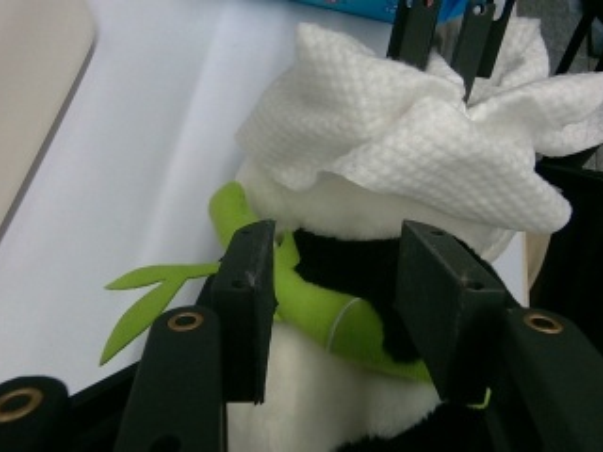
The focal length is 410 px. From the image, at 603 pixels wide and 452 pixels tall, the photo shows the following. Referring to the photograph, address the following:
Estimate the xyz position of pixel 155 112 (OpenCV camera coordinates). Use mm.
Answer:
(-103, -80, 287)

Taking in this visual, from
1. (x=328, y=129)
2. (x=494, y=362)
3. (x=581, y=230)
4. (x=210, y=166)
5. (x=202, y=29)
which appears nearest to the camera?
(x=494, y=362)

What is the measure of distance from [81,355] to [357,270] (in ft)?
0.602

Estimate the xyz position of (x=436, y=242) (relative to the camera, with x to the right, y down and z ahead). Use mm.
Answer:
(29, 3, 89)

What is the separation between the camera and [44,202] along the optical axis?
264 mm

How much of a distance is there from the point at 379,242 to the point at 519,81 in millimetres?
74

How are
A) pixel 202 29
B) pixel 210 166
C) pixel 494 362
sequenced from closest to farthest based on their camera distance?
pixel 494 362
pixel 210 166
pixel 202 29

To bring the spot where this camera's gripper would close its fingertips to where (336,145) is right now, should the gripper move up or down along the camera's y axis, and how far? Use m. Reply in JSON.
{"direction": "up", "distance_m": 0.032}

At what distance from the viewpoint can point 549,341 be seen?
6.2 centimetres

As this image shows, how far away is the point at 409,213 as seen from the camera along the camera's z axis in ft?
0.443

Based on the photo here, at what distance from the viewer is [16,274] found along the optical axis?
0.248 meters

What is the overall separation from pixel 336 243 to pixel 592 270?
1.041 ft

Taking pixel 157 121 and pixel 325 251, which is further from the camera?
pixel 157 121

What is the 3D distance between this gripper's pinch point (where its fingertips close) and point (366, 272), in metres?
0.027

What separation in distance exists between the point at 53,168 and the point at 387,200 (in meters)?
0.239

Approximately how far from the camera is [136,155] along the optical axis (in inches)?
10.88

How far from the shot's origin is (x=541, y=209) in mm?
125

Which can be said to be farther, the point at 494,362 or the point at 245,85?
the point at 245,85

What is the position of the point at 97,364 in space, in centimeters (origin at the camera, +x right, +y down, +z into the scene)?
(-11.7, 7.9, 23.3)

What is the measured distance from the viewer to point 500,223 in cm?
12.8

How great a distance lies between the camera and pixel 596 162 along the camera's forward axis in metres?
1.014

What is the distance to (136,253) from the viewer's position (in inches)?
10.03

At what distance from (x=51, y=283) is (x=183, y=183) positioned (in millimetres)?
100

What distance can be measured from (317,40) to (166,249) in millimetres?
177

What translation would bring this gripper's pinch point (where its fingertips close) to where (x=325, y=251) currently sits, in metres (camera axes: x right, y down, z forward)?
(-0.001, 0.001, 0.031)

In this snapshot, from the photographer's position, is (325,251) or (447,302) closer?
(447,302)

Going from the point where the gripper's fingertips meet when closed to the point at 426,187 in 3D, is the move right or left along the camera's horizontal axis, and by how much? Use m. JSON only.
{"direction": "right", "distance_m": 0.025}
